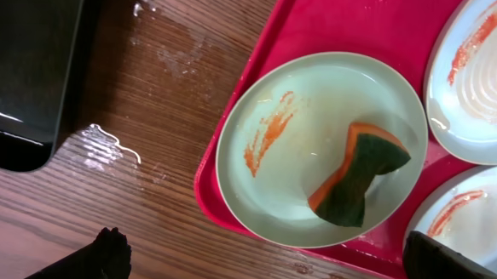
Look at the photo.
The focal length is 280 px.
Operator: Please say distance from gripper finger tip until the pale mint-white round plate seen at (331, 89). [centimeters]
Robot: 16.9
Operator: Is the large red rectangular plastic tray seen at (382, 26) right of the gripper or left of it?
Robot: right
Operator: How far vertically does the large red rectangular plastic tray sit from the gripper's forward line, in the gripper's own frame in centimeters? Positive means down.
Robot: -6.4
